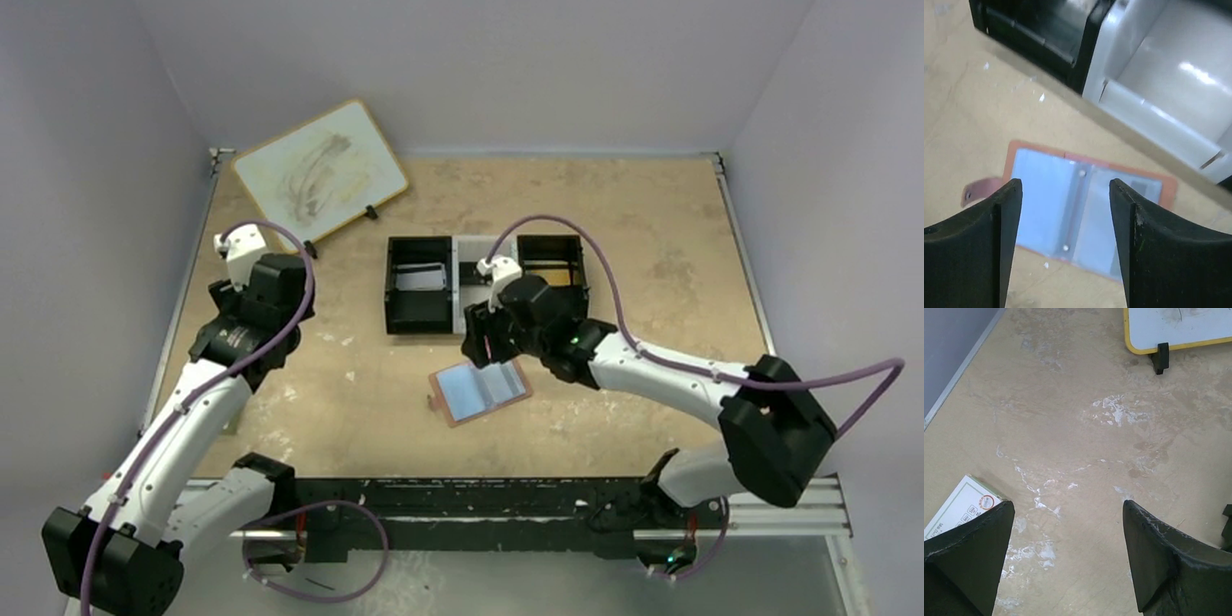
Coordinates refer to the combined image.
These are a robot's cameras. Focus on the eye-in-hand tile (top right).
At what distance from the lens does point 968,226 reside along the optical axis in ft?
0.252

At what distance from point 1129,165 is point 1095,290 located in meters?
0.124

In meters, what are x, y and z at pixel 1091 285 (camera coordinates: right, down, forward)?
(0.012, 0.125, 0.237)

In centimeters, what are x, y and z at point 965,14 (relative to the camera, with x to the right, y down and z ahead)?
(-11.8, -14.7, 26.0)

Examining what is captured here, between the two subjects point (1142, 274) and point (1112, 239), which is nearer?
point (1142, 274)

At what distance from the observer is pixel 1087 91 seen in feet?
0.641

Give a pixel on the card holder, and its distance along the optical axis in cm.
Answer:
(1050,221), 23.6 cm

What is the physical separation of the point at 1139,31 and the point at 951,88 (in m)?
0.198

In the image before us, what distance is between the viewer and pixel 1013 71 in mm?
249

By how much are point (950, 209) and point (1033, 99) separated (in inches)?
6.09

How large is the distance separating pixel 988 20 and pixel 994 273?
201 millimetres

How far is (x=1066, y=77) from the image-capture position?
19.9 centimetres

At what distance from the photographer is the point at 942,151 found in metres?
0.272

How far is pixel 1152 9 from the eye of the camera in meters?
0.192

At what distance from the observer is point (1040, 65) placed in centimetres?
20.9

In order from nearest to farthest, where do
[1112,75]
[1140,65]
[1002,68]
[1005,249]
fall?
[1005,249], [1112,75], [1140,65], [1002,68]

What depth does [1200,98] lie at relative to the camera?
0.688 ft

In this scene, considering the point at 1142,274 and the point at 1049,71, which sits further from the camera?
the point at 1049,71
